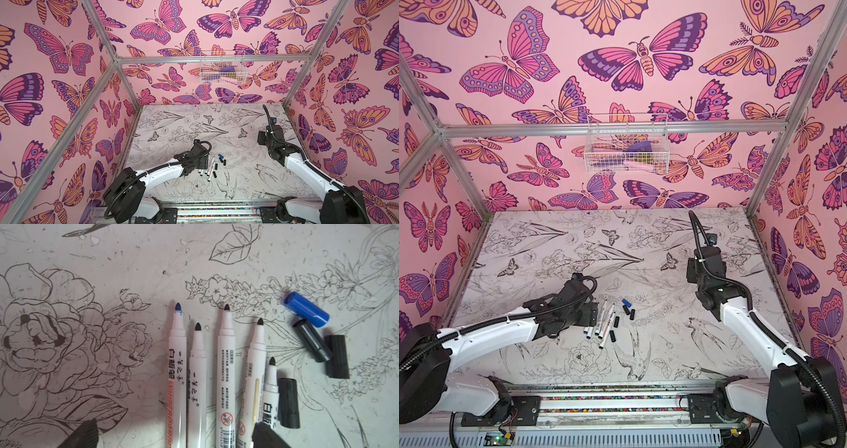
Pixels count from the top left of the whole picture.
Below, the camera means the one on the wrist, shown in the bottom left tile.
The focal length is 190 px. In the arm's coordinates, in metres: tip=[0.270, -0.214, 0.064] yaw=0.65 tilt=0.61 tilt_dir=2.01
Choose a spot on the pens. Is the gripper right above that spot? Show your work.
Pens: at (225, 393)
Going straight down, the gripper lands at: (161, 403)
Offset right in the picture ≈ 0.047 m
Offset up in the picture ≈ 0.008 m
Picture right, in the arm's axes = (cos(yaw), sin(yaw)) = (cos(0.65), sin(0.65)) = (0.796, 0.605)
Picture up, in the arm's axes = (-sin(yaw), cos(yaw)) = (-0.605, 0.796)
Move = offset right × picture right + offset up × picture up = 0.047 × (0.796, 0.605) + 0.008 × (-0.605, 0.796) = (0.033, 0.035) m
Goal = tip + move = (0.270, -0.214) + (0.033, 0.035) = (0.303, -0.179) m
Distance to move = √(0.033² + 0.035²) = 0.048 m
Lined up (within 0.02 m)? 0.048 ≥ 0.02, so no
